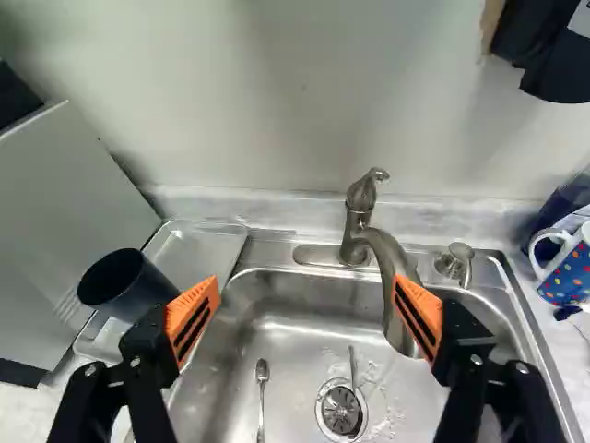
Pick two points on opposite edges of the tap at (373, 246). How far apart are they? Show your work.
True span: about 23.3 cm
Edges: (354, 183), (405, 354)
Span in the image = sqrt((405 - 354)^2 + (354 - 183)^2) = 178 px
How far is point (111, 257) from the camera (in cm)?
32.3
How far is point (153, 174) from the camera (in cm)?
54.0
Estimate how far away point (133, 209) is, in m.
0.481
